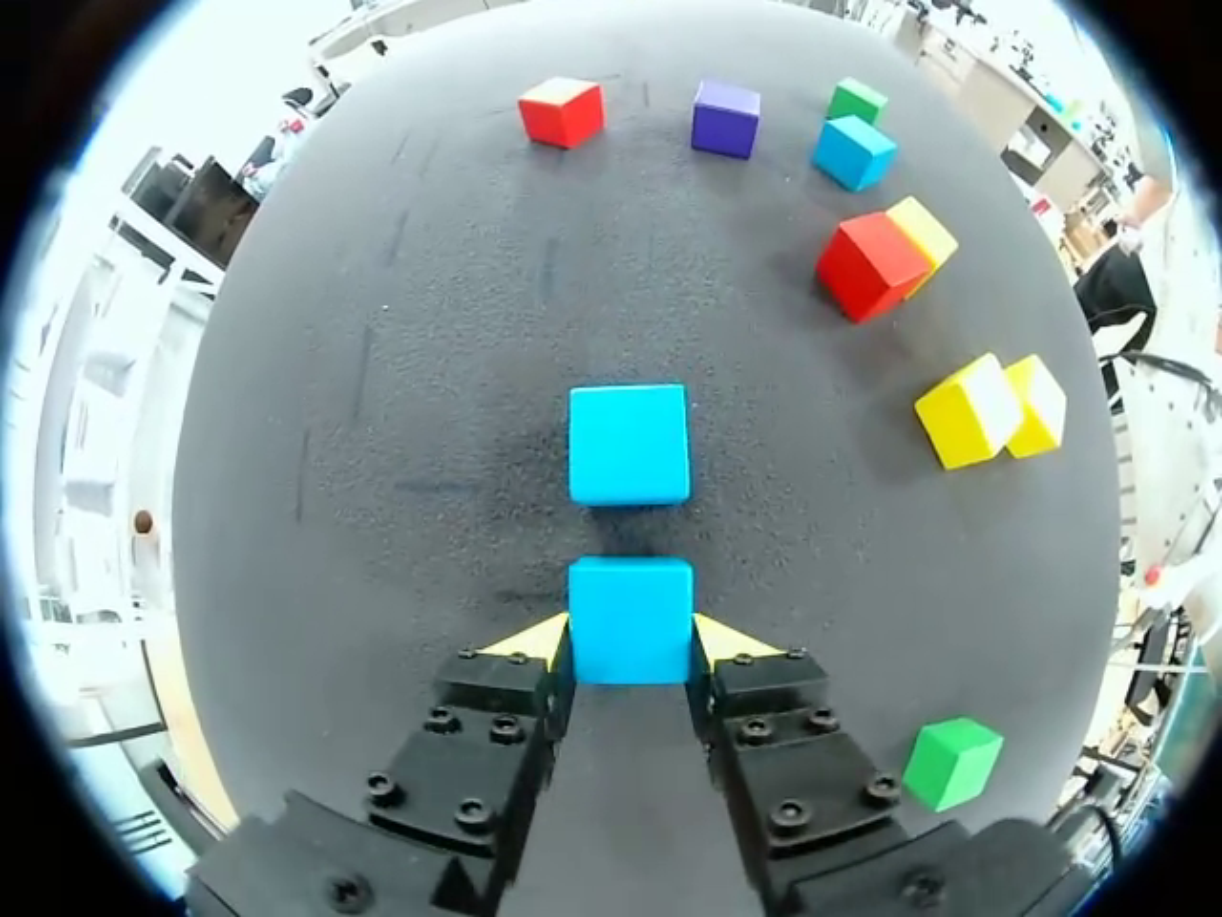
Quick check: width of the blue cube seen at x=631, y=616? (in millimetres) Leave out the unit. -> 33
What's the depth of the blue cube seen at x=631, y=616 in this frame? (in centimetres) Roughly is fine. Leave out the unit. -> 10
